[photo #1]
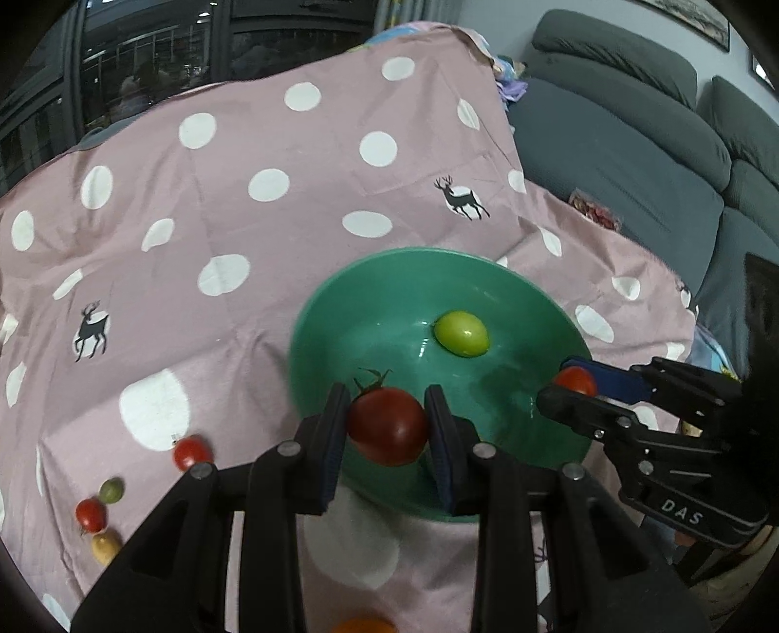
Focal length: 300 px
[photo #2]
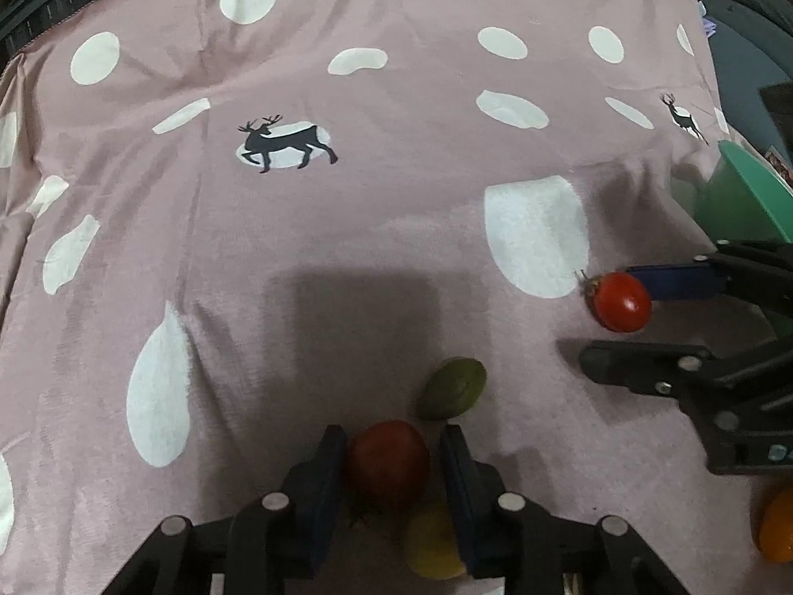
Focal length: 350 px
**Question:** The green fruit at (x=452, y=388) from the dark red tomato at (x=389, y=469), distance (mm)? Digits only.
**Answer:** 39

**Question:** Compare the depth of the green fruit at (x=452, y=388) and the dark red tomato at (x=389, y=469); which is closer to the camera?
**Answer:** dark red tomato

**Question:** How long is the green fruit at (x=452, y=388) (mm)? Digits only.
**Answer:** 28

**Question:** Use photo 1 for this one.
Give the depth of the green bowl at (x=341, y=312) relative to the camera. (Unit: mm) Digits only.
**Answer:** 223

